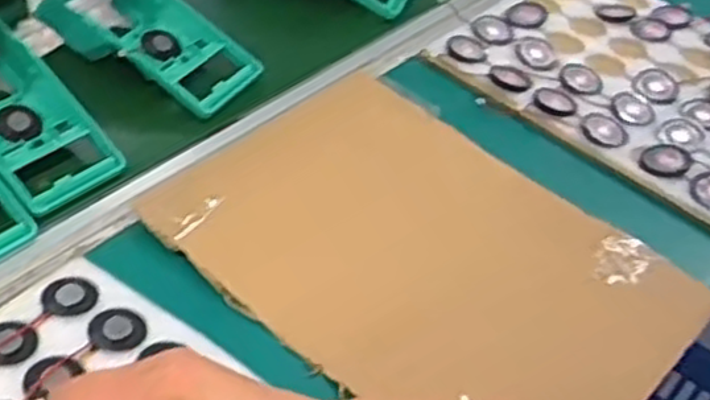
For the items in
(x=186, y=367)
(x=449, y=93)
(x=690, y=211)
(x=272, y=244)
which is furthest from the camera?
(x=272, y=244)

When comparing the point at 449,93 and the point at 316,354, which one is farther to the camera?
the point at 316,354

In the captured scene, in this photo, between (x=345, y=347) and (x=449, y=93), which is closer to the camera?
(x=449, y=93)

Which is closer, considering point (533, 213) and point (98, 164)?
point (98, 164)

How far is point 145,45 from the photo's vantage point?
2.362 feet

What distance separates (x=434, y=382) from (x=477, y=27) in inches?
12.97

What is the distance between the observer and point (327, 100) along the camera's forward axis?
30.37 inches

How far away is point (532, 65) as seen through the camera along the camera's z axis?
0.780 m

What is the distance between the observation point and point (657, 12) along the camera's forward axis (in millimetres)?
873

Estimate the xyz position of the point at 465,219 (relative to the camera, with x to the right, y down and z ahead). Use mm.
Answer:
(89, 17, 733)

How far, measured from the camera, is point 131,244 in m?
0.558

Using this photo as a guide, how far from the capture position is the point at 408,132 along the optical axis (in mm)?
730

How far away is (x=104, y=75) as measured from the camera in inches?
28.95

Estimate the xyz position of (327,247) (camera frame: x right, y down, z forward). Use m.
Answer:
(-0.026, 0.045, 0.816)

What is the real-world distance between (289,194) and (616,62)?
315 mm

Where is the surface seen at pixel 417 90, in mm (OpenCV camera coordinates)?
(51, -91, 739)

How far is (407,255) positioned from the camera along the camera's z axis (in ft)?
2.567

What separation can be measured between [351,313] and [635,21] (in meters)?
0.382

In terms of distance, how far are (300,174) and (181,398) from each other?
0.516m

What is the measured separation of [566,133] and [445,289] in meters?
0.169

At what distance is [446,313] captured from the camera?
78.8 cm

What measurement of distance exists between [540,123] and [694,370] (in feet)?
1.657

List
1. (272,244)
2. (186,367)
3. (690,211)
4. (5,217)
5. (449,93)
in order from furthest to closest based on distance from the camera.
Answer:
1. (272,244)
2. (449,93)
3. (690,211)
4. (5,217)
5. (186,367)
